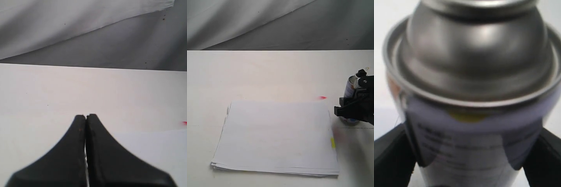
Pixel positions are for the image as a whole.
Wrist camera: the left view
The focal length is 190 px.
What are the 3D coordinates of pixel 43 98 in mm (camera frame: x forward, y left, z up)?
(507, 132, -13)

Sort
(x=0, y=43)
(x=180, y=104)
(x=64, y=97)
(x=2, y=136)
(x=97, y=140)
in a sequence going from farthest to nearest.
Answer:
(x=0, y=43)
(x=180, y=104)
(x=64, y=97)
(x=2, y=136)
(x=97, y=140)

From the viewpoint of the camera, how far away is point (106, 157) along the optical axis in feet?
0.23

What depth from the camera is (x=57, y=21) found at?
872 mm

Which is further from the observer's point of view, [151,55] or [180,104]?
[151,55]

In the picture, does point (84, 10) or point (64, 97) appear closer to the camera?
point (64, 97)

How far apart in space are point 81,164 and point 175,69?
135.8 cm

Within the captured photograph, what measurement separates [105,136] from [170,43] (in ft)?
4.01

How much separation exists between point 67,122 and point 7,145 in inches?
5.37

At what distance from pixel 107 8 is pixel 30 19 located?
37.3 cm

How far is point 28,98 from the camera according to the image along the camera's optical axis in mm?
493

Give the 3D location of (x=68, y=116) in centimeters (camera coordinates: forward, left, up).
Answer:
(46.9, 6.0, -5.7)

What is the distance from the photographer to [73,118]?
0.47m

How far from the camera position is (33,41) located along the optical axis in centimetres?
89.6

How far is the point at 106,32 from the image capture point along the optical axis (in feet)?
3.29

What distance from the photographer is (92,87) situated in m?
0.60

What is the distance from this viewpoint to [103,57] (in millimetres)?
1095
